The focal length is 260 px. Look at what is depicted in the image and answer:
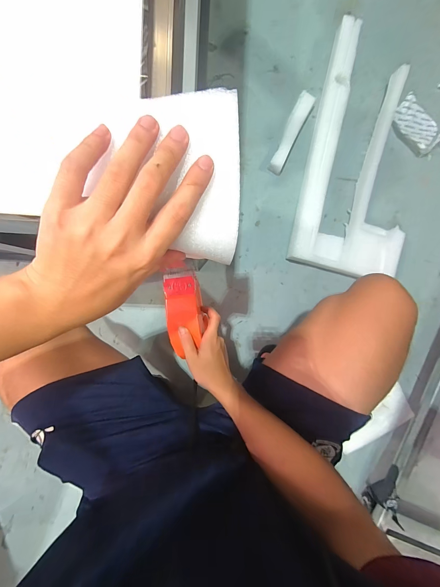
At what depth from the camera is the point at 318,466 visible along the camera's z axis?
1.137 feet

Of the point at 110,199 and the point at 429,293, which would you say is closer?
the point at 110,199

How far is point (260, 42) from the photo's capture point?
0.758 m

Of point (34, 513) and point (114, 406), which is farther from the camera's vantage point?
point (34, 513)

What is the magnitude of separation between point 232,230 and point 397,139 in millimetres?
879

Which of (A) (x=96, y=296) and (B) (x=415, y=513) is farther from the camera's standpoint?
(B) (x=415, y=513)

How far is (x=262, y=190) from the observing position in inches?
30.36

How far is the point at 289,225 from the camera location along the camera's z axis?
783 mm

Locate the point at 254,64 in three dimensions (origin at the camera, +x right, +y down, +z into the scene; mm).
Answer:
(102, -666, 755)

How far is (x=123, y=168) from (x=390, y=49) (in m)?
1.096

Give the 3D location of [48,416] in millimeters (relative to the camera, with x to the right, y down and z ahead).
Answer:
(-271, 195, 409)

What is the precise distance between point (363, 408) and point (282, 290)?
43.1 centimetres

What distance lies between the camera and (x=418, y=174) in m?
0.800

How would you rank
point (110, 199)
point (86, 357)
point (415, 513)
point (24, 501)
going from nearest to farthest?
point (110, 199), point (86, 357), point (24, 501), point (415, 513)

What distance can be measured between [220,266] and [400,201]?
1.986ft

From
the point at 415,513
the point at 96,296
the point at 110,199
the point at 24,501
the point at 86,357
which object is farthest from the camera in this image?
the point at 415,513

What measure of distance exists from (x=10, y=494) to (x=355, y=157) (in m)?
1.420

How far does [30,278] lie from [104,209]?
77 mm

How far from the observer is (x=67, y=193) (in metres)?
0.164

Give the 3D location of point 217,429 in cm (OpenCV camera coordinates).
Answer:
(-0.5, 23.7, 45.3)

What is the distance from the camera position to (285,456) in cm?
36.5

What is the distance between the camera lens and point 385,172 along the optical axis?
32.03 inches

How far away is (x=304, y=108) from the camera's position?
0.744 m
